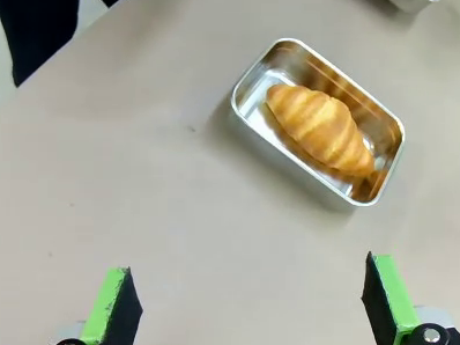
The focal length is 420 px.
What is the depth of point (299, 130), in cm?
43.8
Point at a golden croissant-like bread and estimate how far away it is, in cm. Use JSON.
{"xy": [317, 119], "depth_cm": 43.8}
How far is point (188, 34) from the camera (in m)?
0.480
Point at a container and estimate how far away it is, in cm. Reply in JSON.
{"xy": [291, 64], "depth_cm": 46.6}
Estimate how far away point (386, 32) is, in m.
0.583
